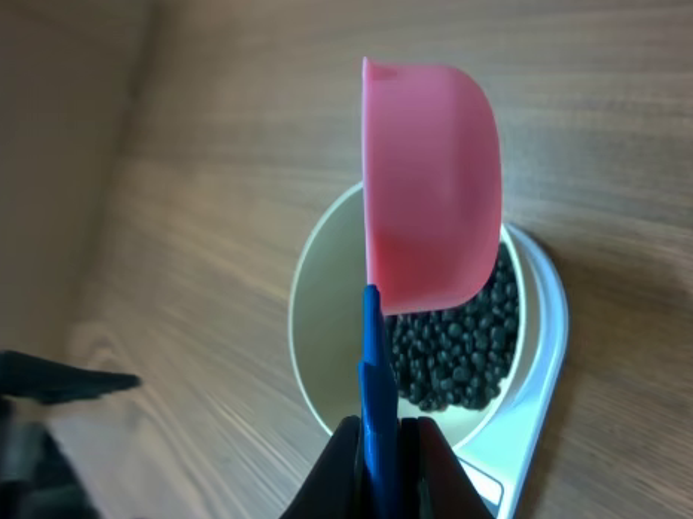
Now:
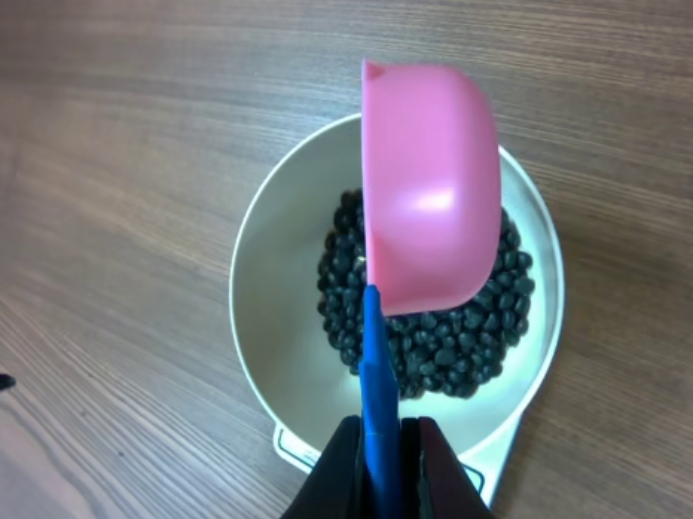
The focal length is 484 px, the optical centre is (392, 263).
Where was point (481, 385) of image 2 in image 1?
[492, 399]
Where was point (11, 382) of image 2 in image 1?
[140, 383]
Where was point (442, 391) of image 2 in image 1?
[461, 405]
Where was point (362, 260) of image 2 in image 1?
hidden
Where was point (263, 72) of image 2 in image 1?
[337, 141]
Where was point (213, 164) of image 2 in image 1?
[299, 218]
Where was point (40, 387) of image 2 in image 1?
[173, 402]
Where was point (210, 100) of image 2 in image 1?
[298, 166]
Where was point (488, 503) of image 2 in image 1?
[509, 512]
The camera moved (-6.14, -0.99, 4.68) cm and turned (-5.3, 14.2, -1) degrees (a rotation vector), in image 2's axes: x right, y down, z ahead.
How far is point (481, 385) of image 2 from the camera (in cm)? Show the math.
In image 1: (492, 399)
Lens distortion: small
Corrected for the turn = (492, 399) rotated by (5.3, -14.2, 1) degrees = (368, 350)
Disparity in x = 368 - 481 = -113 px
Pixels from centre = 368 - 392 = -24 px
Depth = (focal length * move right - pixels from centre * move ahead) / disparity = (484 * (-6.14) - (-24) * 4.68) / (-113) = (-2971.76 - (-112.32)) / (-113) = -2859.44 / (-113) = 25.3 cm
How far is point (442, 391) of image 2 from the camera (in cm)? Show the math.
In image 1: (461, 405)
Lens distortion: small
Corrected for the turn = (461, 405) rotated by (5.3, -14.2, 1) degrees = (338, 357)
Disparity in x = 338 - 442 = -104 px
Pixels from centre = 338 - 392 = -54 px
Depth = (focal length * move right - pixels from centre * move ahead) / disparity = (484 * (-6.14) - (-54) * 4.68) / (-104) = (-2971.76 - (-252.72)) / (-104) = -2719.04 / (-104) = 26.1 cm
